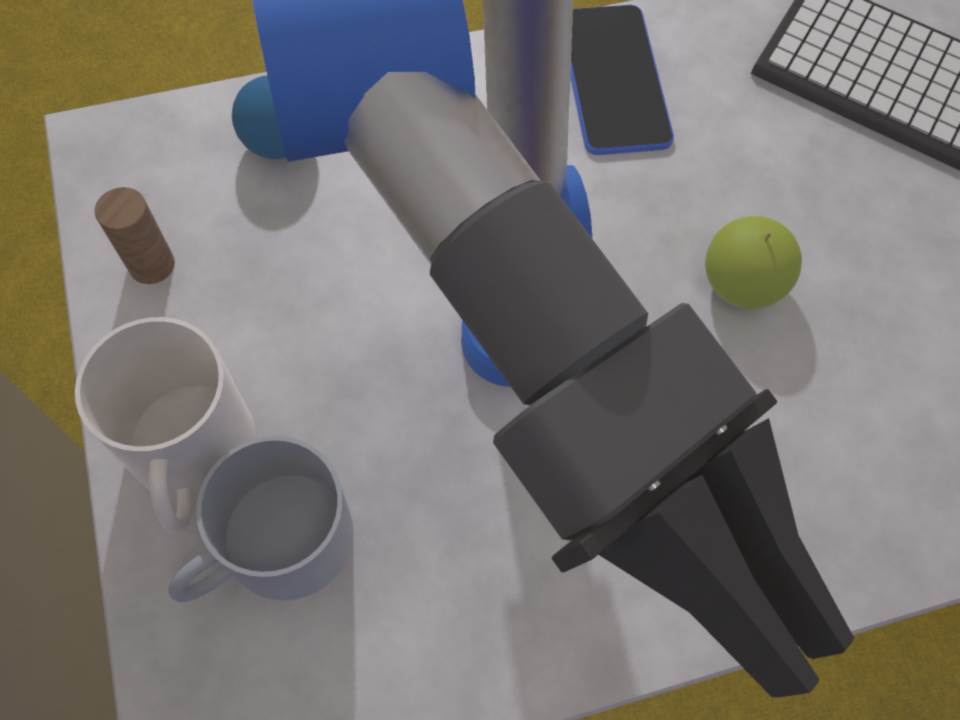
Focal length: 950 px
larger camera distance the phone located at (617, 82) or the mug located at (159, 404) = the phone
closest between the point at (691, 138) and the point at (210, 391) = the point at (210, 391)
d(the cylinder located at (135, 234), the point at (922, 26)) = 70.9 centimeters
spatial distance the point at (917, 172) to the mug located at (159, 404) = 65.2 centimeters
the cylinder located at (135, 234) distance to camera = 68.5 centimeters
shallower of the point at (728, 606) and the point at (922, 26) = the point at (728, 606)
